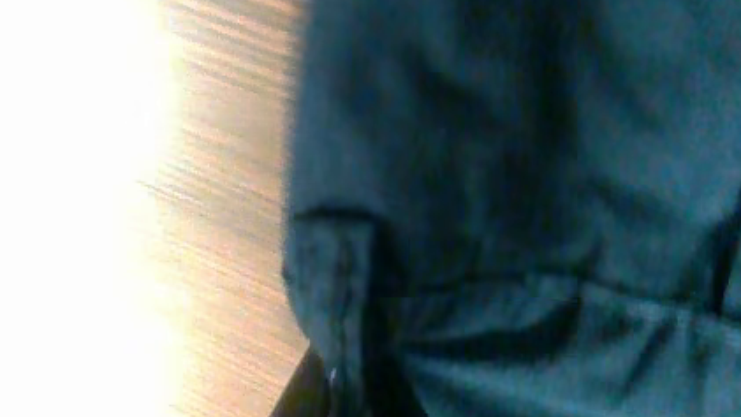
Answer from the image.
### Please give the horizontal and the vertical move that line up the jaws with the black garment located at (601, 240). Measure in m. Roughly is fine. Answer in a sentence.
Slide 0.05 m right and 0.02 m up.

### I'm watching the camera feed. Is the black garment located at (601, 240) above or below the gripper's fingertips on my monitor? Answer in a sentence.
The black garment located at (601, 240) appears above the gripper's fingertips in the picture.

